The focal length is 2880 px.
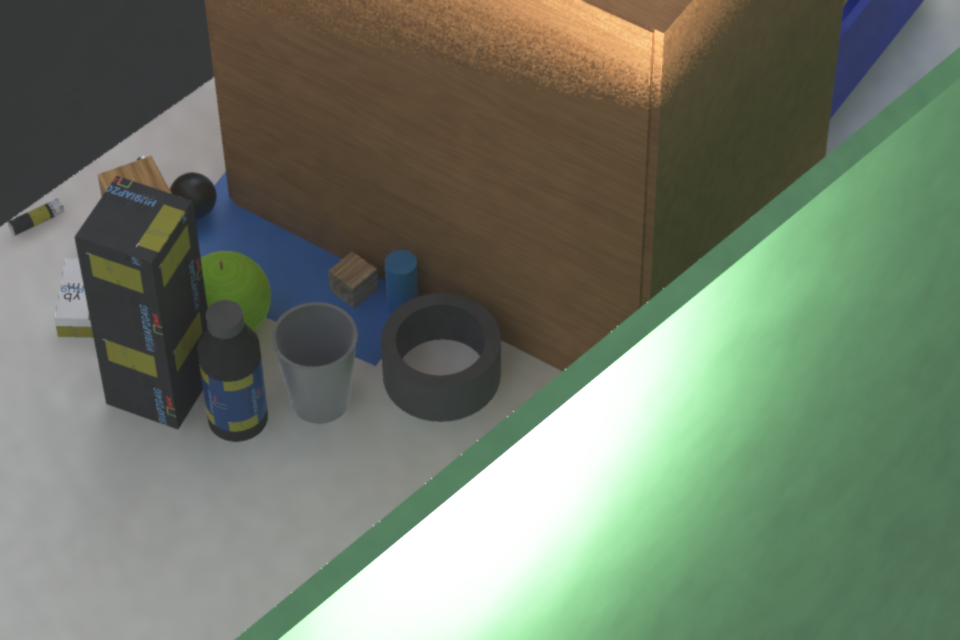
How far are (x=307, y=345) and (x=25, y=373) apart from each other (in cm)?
24.9

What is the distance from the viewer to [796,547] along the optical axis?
2424mm

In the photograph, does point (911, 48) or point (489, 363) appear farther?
point (911, 48)

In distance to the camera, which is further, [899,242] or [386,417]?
[386,417]

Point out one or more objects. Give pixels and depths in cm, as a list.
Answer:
- block (353, 279): 249.5 cm

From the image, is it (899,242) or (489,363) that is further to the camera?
(489,363)

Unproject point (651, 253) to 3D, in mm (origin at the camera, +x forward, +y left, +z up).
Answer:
(2280, -136, 53)

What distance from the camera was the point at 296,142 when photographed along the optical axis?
8.074 feet

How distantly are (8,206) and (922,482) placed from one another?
3.608ft

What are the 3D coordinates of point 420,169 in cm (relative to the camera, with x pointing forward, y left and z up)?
(238.0, 4.9, 12.4)

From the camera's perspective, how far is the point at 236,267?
2452 mm

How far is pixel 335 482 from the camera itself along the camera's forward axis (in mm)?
2399

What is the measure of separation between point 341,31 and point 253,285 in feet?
0.85

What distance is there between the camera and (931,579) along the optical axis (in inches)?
108.44

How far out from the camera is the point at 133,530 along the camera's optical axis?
237.1cm

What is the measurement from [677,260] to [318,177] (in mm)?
338

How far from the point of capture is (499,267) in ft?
7.92

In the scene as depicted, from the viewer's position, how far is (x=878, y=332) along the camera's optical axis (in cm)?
228.0
